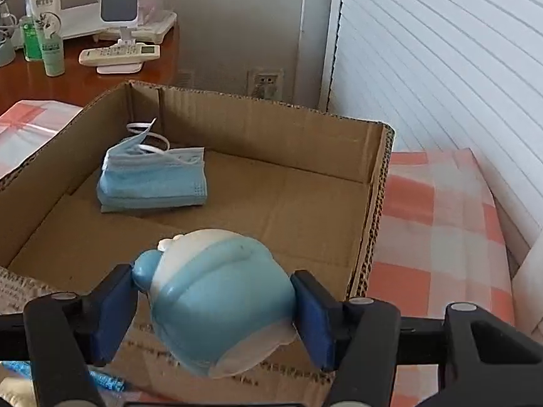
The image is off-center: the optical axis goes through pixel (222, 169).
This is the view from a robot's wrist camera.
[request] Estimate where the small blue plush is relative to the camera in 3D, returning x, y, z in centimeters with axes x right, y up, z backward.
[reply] (0.2, -3.3, -11.6)
